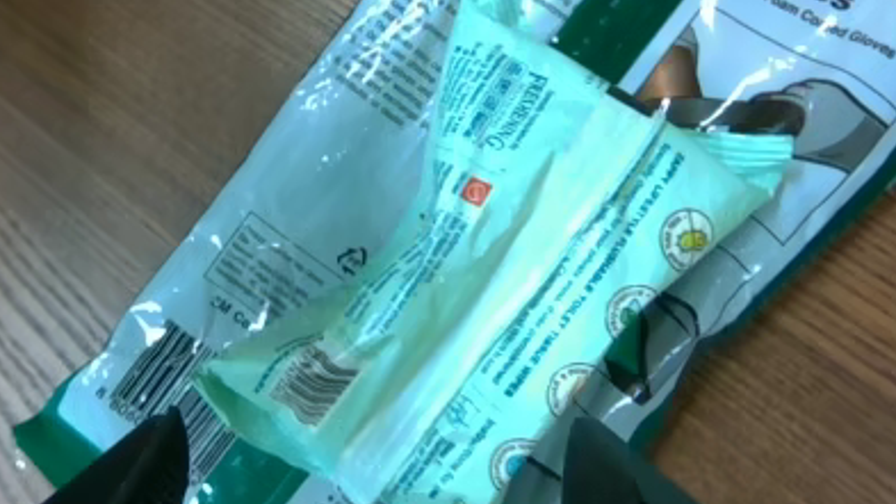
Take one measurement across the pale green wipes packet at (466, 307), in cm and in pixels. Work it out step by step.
True span: about 10.3 cm
Endpoints: (341, 488), (612, 100)
Apparent span = sqrt((612 - 341)^2 + (488 - 100)^2) = 473 px
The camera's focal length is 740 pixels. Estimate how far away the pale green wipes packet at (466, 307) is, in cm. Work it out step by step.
Distance = focal length * true span / apparent span = 740 * 10.3 / 473 = 16.1 cm
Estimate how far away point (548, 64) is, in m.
0.158
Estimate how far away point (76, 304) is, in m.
0.241
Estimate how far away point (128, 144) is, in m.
0.245
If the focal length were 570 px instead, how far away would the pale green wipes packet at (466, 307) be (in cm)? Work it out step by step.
Distance = focal length * true span / apparent span = 570 * 10.3 / 473 = 12.4 cm
